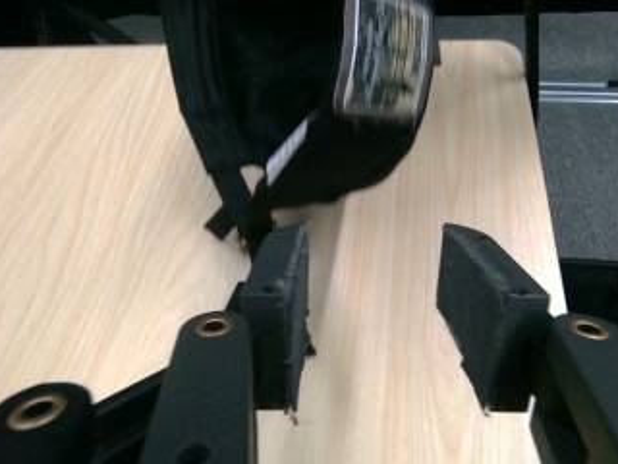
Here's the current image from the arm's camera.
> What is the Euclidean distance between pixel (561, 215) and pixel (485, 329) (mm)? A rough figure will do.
1147 millimetres.
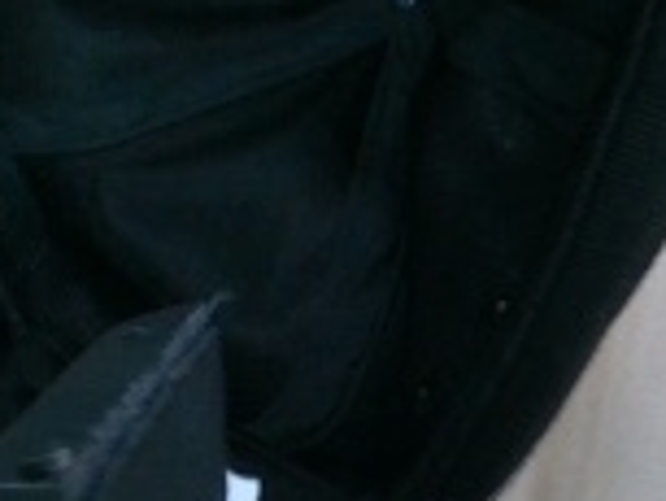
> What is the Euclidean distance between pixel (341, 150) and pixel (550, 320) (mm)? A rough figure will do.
96 millimetres.
